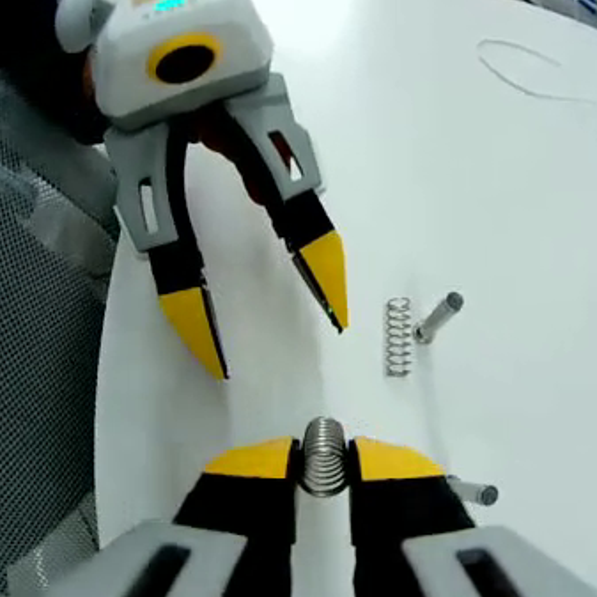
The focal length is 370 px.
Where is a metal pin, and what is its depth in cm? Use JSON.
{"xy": [447, 309], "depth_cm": 19.5}
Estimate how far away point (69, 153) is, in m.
0.235
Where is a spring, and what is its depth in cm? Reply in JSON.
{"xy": [399, 309], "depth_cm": 24.9}
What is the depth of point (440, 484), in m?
0.074
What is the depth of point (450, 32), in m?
0.461
